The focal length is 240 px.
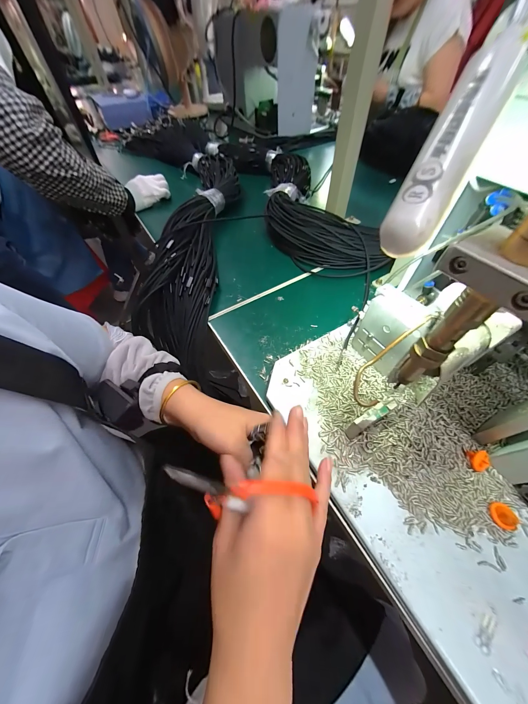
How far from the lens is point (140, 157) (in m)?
0.848

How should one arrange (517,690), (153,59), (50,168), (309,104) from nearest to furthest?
(517,690)
(50,168)
(309,104)
(153,59)

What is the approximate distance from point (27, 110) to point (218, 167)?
37.6 cm

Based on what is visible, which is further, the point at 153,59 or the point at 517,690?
the point at 153,59

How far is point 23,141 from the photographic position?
365 millimetres

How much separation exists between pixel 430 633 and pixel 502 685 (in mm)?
46

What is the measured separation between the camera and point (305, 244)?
436 mm

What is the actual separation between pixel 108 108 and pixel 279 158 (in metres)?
0.913

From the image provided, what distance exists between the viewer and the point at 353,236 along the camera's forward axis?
42.7 centimetres

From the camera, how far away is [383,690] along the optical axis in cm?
31.2

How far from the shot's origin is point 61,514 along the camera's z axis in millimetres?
168

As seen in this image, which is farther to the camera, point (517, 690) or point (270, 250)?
point (270, 250)

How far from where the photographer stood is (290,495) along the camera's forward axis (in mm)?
153

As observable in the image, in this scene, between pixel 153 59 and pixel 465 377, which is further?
pixel 153 59

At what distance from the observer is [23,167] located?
387 millimetres

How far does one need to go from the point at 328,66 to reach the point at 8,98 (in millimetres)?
1107

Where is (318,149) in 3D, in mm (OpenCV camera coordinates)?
(198, -738, 876)

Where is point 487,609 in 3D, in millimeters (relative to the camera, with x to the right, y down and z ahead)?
(169, 195, 182)

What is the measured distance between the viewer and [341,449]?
24.8 cm

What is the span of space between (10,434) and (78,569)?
10.4cm

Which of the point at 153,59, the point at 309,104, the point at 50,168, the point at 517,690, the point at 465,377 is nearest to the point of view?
the point at 517,690

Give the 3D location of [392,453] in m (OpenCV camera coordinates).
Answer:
(0.129, 0.102, 0.241)

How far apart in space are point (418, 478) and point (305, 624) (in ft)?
0.928
